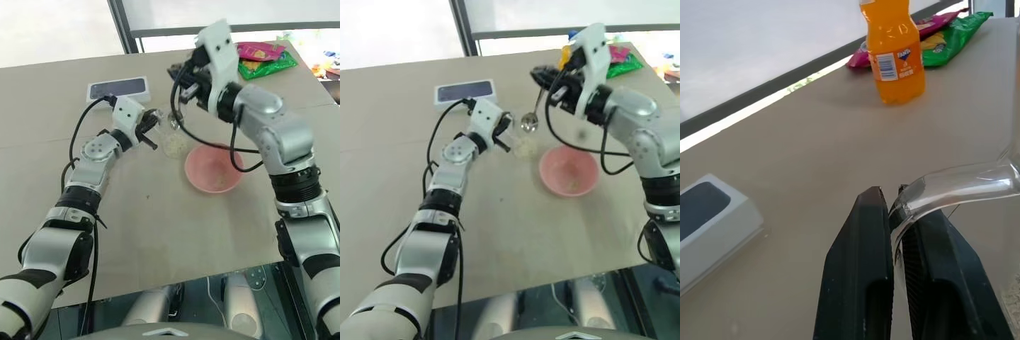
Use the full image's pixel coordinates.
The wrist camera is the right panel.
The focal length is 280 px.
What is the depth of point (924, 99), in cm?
37.5
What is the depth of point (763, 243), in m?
0.233
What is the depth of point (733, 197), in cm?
22.6
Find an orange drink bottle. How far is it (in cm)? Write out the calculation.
Pixel: (895, 53)
Endpoints: (868, 54), (920, 45)
Size in the image = sqrt((920 - 868)**2 + (54 - 45)**2) = 53 px
Actual size ~ 6.5 cm
Distance from the camera = focal length * actual size / size in the image = 280 * 6.5 / 53 = 34.3 cm
